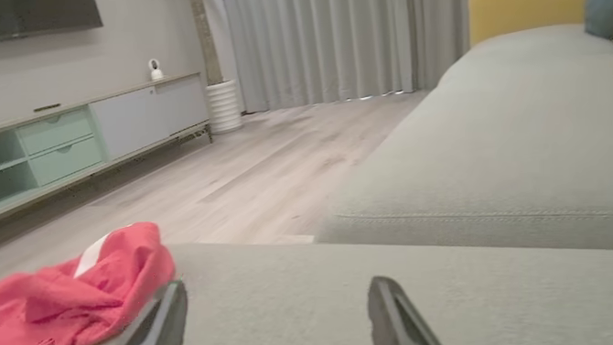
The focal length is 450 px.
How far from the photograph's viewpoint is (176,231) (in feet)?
5.446

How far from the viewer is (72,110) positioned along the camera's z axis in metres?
2.324

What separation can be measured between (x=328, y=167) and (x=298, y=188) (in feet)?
0.892

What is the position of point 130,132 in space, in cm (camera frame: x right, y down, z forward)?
(-102.5, -23.4, 264.0)

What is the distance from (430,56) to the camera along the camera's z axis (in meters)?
3.679

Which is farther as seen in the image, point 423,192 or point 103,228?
point 103,228

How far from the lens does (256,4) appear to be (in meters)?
4.105

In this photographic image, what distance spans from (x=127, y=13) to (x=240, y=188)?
1839 mm

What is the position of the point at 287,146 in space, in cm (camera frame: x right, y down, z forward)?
(-11.3, -14.4, 273.7)

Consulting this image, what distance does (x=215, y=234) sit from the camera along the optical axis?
1.563 metres

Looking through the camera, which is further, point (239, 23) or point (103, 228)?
point (239, 23)

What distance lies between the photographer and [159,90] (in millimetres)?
2891

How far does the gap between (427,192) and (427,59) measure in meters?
3.283

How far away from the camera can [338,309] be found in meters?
0.321

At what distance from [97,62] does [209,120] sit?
0.813m

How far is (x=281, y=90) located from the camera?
13.910 ft

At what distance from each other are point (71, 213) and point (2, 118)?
2.106 ft

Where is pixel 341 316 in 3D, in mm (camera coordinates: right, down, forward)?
(25, 101, 310)

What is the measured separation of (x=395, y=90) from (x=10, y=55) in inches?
105.68

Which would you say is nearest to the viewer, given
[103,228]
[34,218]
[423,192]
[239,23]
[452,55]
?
[423,192]

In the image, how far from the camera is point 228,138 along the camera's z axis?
339.8 cm

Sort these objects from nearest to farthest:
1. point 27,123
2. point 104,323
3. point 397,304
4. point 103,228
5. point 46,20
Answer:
1. point 397,304
2. point 104,323
3. point 103,228
4. point 27,123
5. point 46,20

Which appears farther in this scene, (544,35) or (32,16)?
(32,16)
